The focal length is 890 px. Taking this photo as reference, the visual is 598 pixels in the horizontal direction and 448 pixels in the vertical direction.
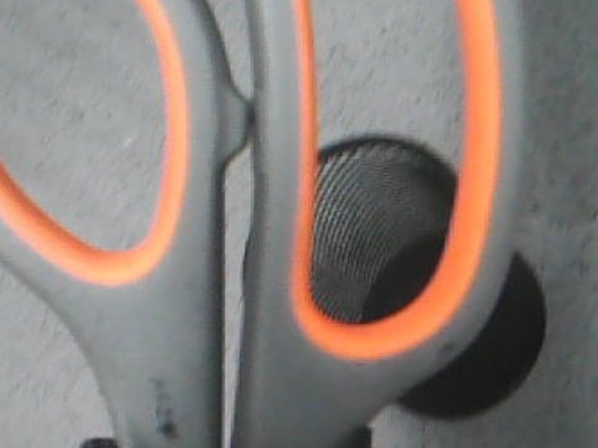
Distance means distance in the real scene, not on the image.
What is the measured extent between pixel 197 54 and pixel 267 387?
0.038 meters

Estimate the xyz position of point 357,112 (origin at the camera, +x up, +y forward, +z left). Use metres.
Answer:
(0.057, 0.459, -0.030)

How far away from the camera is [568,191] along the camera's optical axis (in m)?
0.387

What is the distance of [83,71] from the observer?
58.2 centimetres

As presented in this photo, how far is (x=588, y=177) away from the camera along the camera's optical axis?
1.264ft

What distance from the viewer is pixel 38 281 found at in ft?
0.327

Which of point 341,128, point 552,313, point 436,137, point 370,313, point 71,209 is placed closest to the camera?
point 370,313

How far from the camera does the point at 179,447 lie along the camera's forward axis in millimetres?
103

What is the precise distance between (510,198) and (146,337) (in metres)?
0.044

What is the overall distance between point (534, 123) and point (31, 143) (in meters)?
0.332

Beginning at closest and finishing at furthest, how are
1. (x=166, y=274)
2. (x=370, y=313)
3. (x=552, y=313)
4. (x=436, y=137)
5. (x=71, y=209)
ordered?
(x=166, y=274) < (x=370, y=313) < (x=552, y=313) < (x=436, y=137) < (x=71, y=209)

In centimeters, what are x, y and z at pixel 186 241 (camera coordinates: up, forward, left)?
(-0.2, 9.8, 1.3)

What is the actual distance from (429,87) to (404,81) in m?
0.015

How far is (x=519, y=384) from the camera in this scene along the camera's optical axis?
363 millimetres

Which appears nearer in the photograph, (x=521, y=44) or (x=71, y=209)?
(x=521, y=44)

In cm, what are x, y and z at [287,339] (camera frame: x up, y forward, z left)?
(-1.3, 9.9, 0.1)

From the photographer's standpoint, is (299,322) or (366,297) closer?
(299,322)

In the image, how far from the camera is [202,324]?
100 mm

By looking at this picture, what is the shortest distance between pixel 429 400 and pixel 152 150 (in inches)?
9.28

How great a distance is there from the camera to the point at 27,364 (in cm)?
50.9

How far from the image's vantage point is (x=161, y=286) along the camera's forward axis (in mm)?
98

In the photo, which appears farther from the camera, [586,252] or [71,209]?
[71,209]
